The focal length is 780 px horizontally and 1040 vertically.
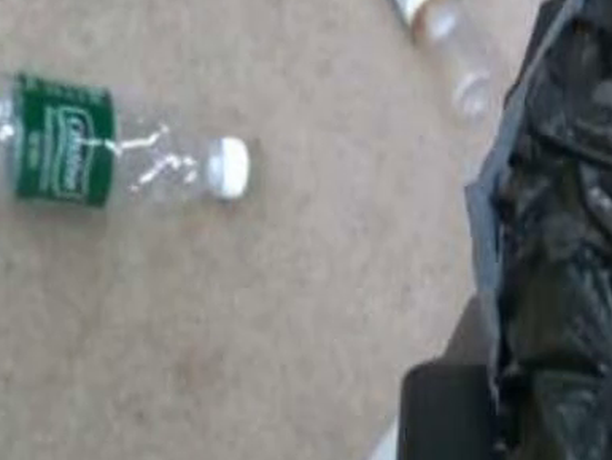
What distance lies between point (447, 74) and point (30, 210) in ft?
1.270

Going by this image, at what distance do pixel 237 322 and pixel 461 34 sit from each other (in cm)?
36.1

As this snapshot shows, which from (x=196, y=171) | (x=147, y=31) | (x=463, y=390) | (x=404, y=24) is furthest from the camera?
(x=404, y=24)

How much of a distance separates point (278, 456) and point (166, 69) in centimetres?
25.3

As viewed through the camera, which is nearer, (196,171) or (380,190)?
(196,171)

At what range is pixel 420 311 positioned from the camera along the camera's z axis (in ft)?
2.027

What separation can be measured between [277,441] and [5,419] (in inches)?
6.40

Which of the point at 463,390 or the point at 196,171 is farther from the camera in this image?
the point at 196,171

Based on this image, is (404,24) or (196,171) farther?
(404,24)

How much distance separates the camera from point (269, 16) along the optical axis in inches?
27.95

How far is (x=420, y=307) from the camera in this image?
0.620 m

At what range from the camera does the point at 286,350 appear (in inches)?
22.24

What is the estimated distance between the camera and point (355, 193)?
65.3 centimetres

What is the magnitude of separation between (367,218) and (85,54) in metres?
0.229

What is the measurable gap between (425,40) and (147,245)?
12.85 inches

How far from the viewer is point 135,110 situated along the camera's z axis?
2.028ft

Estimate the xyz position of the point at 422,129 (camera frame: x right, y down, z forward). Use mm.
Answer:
(107, -68, 712)

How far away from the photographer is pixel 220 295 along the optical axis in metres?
0.569

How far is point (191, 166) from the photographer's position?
0.582 metres

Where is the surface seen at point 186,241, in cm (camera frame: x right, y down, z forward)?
(-8.2, 0.7, 58.0)

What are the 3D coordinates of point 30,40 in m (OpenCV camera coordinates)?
(-0.193, -0.099, 0.616)

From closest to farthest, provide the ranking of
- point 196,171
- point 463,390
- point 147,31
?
point 463,390, point 196,171, point 147,31

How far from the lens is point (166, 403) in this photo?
521mm
